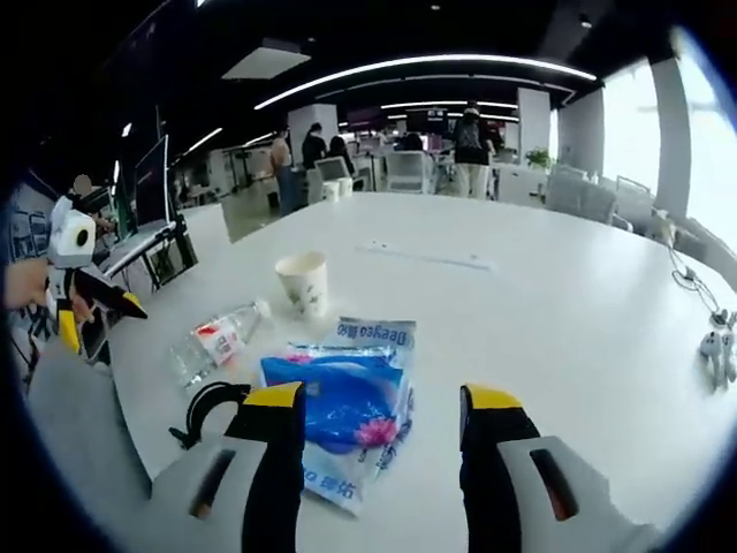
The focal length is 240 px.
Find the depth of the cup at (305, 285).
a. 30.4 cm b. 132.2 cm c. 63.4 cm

a.

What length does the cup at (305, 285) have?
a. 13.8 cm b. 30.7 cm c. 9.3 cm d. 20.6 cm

c.

